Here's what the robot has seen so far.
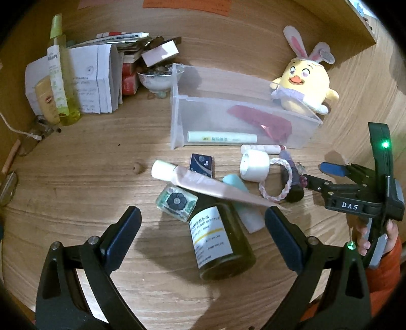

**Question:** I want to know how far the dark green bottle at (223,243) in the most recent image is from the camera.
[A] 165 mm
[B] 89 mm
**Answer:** [B]

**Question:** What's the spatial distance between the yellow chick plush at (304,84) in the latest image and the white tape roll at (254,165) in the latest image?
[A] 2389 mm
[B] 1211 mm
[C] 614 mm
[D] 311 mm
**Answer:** [D]

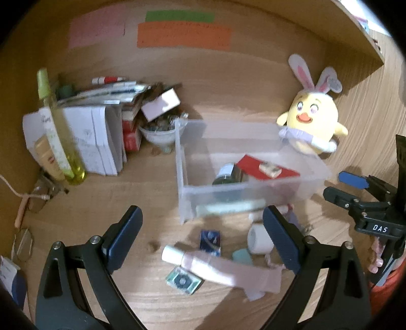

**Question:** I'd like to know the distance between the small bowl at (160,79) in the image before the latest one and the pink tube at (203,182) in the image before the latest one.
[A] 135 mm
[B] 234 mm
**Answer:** [B]

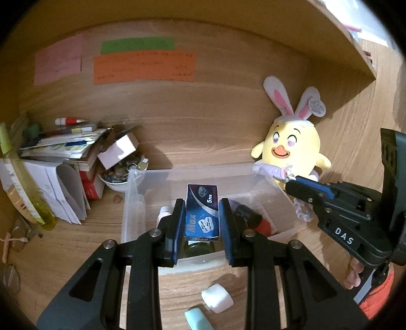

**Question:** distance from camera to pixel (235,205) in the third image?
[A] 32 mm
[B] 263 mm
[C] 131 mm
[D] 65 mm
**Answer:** [B]

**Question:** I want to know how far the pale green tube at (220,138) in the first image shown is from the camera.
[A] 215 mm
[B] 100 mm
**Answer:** [A]

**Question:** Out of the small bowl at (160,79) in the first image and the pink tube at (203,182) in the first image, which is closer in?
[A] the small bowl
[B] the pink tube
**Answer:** [B]

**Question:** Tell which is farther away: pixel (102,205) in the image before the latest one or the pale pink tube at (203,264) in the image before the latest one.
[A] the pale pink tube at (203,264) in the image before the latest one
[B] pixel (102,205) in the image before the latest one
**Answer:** [B]

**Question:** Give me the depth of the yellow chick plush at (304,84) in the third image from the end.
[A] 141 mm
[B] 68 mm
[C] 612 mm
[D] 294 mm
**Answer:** [D]

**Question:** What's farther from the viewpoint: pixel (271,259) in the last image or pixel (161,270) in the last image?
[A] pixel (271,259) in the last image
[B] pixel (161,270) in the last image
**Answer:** [B]

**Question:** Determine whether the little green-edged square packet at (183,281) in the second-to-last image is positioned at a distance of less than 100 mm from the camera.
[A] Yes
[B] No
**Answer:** [B]

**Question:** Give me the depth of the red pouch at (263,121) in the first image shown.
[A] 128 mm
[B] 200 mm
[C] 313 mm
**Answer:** [B]

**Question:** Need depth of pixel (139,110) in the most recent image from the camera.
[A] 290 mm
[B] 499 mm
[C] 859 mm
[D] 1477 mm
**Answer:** [A]

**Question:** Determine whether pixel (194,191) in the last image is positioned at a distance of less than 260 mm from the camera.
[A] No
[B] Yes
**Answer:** [B]

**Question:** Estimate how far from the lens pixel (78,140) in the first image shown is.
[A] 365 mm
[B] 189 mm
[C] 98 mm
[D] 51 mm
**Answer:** [B]

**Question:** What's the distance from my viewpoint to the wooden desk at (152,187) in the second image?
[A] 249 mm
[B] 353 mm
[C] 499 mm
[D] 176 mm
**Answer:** [A]

